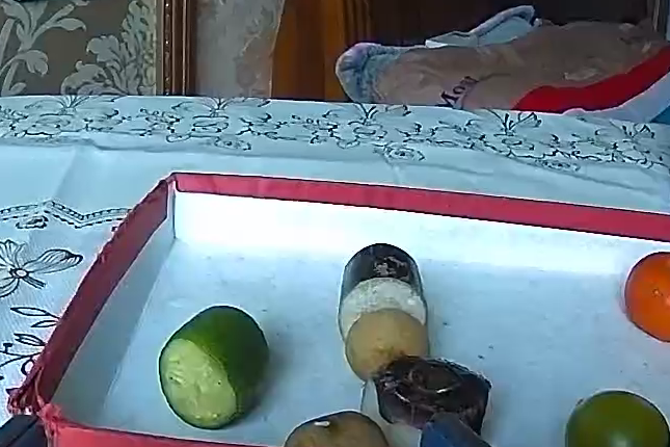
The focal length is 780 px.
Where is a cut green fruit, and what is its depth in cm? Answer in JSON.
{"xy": [211, 368], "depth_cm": 24.6}
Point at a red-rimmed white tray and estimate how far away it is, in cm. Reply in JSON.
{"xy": [523, 279], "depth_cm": 36.1}
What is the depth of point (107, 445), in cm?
20.7
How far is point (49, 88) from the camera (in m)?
0.997
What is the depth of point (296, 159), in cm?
51.2
